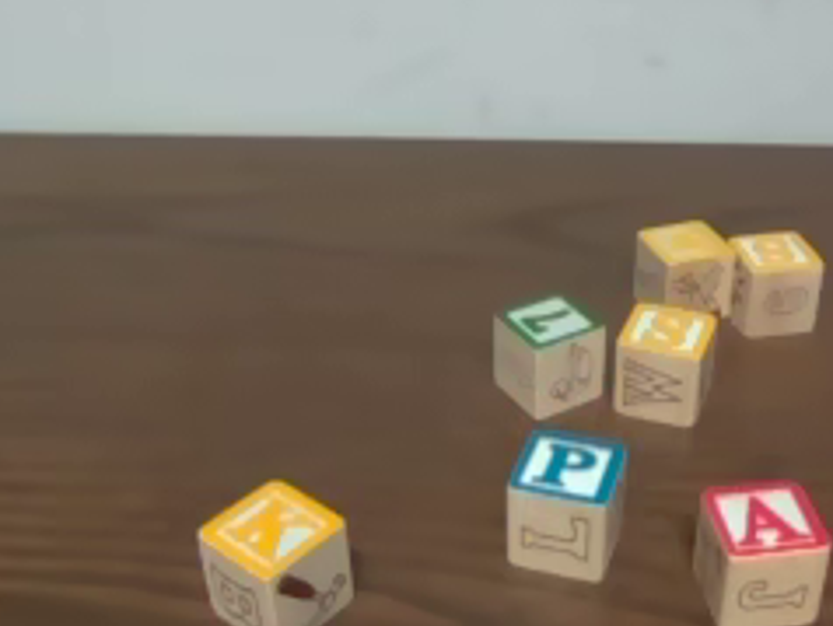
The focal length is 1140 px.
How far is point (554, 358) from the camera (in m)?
0.395
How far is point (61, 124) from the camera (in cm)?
63.2
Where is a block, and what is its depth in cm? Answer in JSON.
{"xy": [274, 540], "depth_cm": 31.0}
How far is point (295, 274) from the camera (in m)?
0.497
